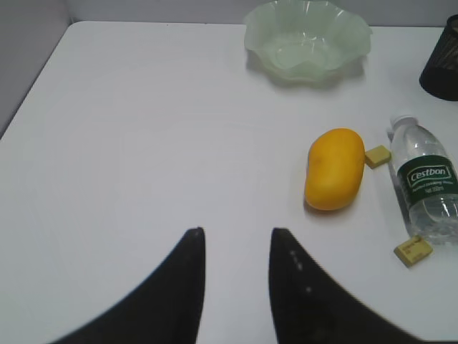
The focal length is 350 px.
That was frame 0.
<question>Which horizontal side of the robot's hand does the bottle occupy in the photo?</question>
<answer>right</answer>
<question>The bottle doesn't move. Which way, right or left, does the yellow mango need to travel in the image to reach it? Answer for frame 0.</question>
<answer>right</answer>
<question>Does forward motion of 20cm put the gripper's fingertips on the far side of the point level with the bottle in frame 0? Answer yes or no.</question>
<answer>no</answer>
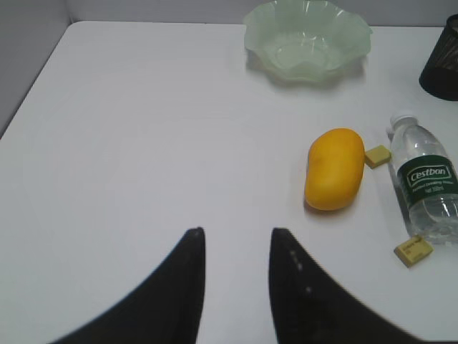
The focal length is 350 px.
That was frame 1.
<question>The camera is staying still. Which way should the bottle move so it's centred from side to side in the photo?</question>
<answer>left</answer>
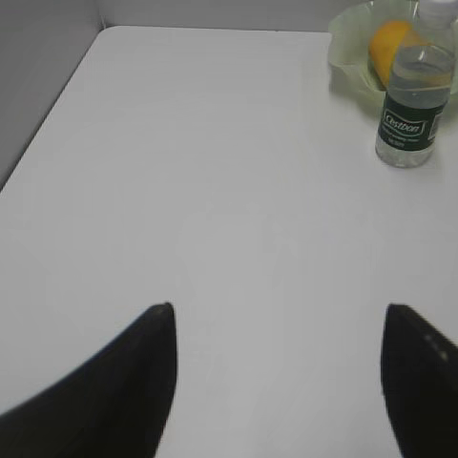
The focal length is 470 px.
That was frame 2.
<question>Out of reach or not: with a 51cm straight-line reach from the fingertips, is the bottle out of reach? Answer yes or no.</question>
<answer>no</answer>
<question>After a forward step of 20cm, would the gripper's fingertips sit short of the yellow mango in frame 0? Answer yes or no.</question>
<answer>yes</answer>
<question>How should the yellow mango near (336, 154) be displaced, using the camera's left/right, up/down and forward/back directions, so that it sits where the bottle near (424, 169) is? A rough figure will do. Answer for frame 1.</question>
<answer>right 9cm; down 2cm; back 1cm</answer>
